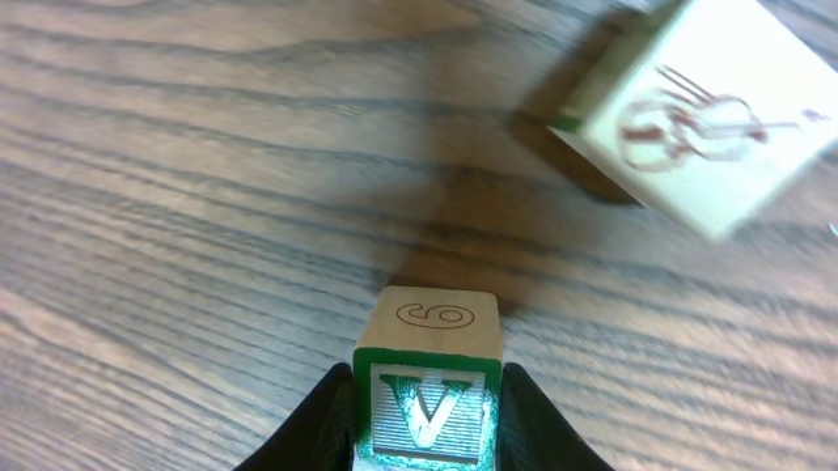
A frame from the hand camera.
Along the gripper's own up/down axis, how far is the red drawing at x=688, y=111 from the gripper's pointing line?
a) 0.061 metres down
b) 0.061 metres up
b)
Measure the gap from the fingertips to the block at x=426, y=391.
a) 0.014 metres
b) 0.114 metres
c) 0.028 metres
d) 0.057 metres
a)
what sideways move puts the gripper in line with the red drawing at x=688, y=111?
a) 0.042 metres to the right
b) 0.042 metres to the left
a)
